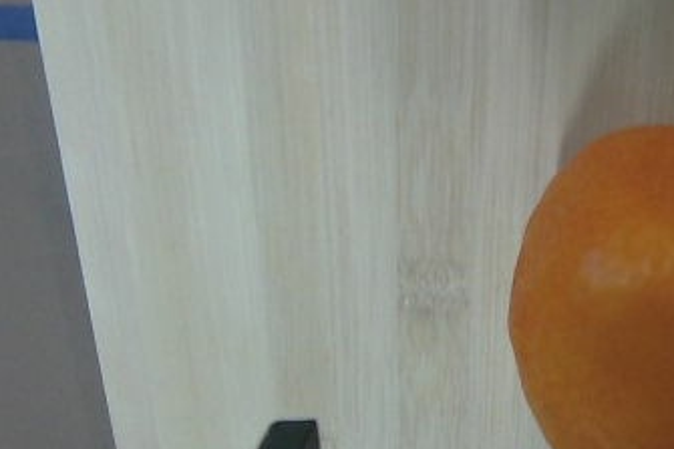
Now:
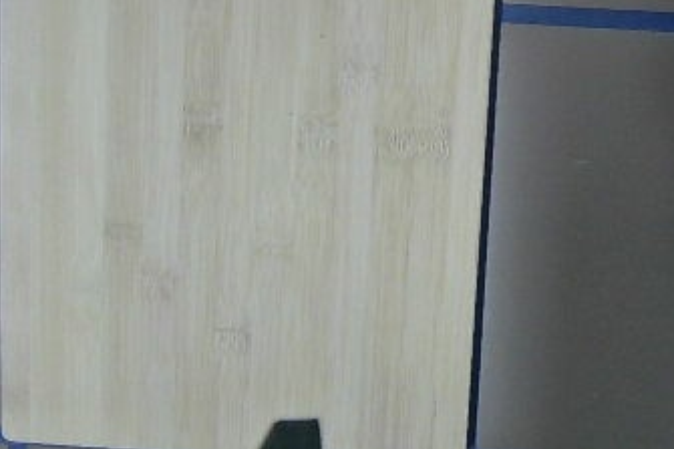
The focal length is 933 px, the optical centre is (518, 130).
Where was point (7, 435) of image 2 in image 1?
out of view
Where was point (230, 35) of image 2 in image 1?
[482, 146]
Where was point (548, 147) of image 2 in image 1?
out of view
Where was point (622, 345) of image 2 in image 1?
out of view
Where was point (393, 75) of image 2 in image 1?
out of view
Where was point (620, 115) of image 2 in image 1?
out of view
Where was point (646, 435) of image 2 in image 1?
out of view
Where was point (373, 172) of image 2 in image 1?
out of view
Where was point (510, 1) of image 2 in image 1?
out of view
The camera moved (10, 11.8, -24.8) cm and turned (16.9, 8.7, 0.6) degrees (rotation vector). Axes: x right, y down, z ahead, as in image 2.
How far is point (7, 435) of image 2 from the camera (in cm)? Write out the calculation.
In image 1: out of view, so can't triangulate
Depth by eye ≈ 49.1 cm
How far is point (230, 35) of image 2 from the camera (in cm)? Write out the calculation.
In image 1: (482, 146)
Lens distortion: small
With the camera's turn undone = (482, 146) rotated by (-16.9, -8.7, -0.6) degrees = (333, 436)
Shift in y = 436 - 35 = 401 px
Pixels from centre = 436 - 130 = 306 px
Depth = (focal length × move down - pixels from centre × move ahead) / shift = (933 × 11.8 - 306 × (-24.8)) / 401 = (11009.4 - (-7588.8)) / 401 = 18598.2 / 401 = 46.4 cm
